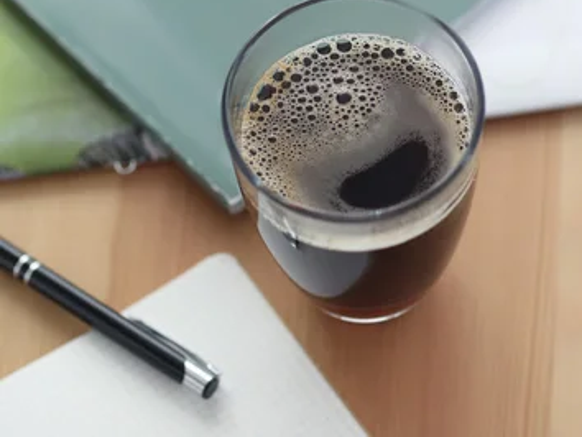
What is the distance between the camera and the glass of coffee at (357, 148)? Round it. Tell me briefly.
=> Somewhere near 69 cm.
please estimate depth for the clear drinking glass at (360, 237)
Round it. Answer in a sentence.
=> The depth is 65 cm.
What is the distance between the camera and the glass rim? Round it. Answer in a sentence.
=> It's 65 cm away.
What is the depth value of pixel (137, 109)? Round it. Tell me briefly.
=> Looks like 76 cm.
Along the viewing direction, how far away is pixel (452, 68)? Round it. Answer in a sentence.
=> I'd say 69 cm.
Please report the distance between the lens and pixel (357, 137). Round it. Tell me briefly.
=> 69 cm.
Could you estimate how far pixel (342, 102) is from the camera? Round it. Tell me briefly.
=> Somewhere near 70 cm.
